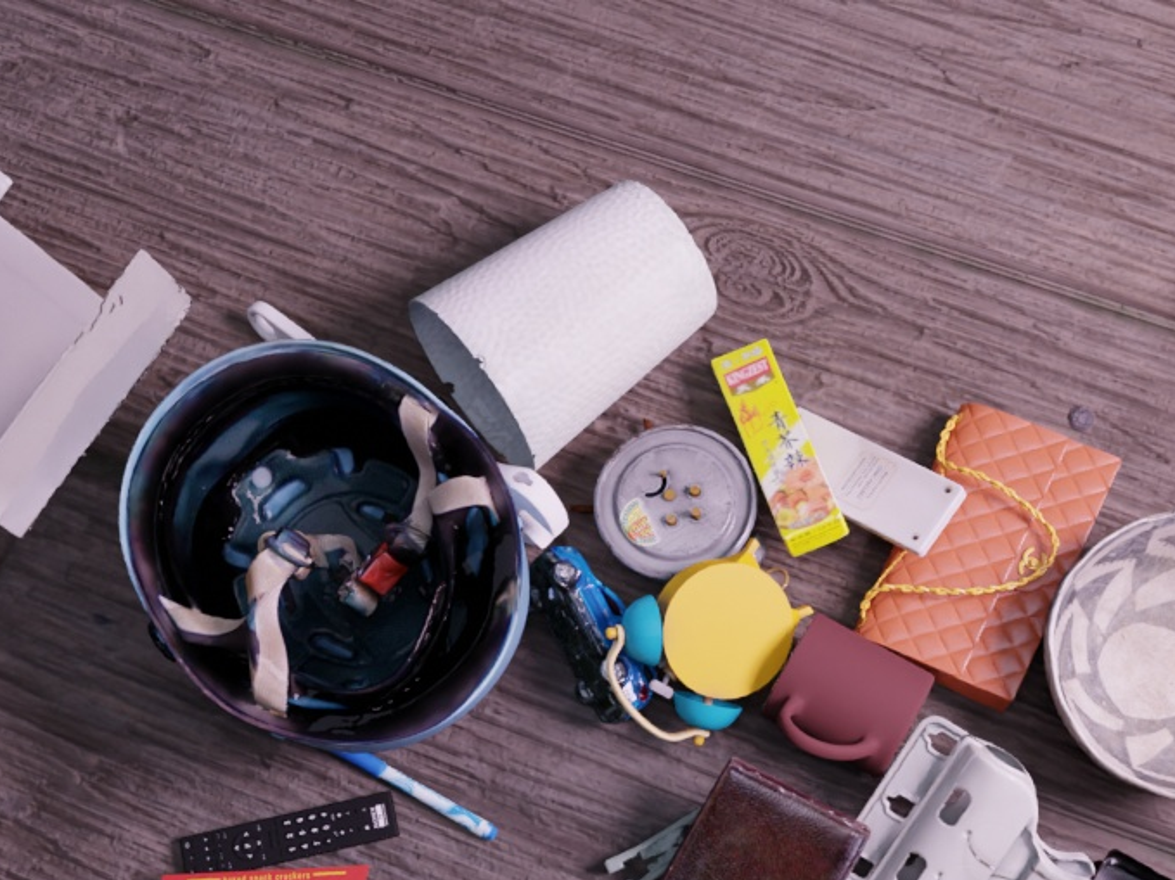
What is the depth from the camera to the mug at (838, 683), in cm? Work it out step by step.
Edges: (784, 665), (909, 732)
Actual size across the line of sight ≈ 8.7 cm
Size in pixels = √((909 - 784)² + (732 - 665)²) = 142 px
Focal length ≈ 1590 px
Distance = focal length × actual size / size in pixels = 1590 × 8.7 / 142 = 97.4 cm
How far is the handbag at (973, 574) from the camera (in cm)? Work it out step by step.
Edges: (1054, 431), (937, 681)
Actual size across the line of sight ≈ 17.5 cm
Size in pixels = √((1054 - 937)² + (681 - 431)²) = 276 px
Distance = focal length × actual size / size in pixels = 1590 × 17.5 / 276 = 100.8 cm
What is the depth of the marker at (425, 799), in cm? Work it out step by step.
Edges: (341, 751), (496, 839)
Actual size across the line of sight ≈ 11.4 cm
Size in pixels = √((496 - 341)² + (839 - 751)²) = 178 px
Distance = focal length × actual size / size in pixels = 1590 × 11.4 / 178 = 101.8 cm
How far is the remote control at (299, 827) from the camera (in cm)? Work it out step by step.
Edges: (176, 863), (394, 813)
Actual size across the line of sight ≈ 14.4 cm
Size in pixels = √((394 - 176)² + (863 - 813)²) = 224 px
Distance = focal length × actual size / size in pixels = 1590 × 14.4 / 224 = 102.2 cm
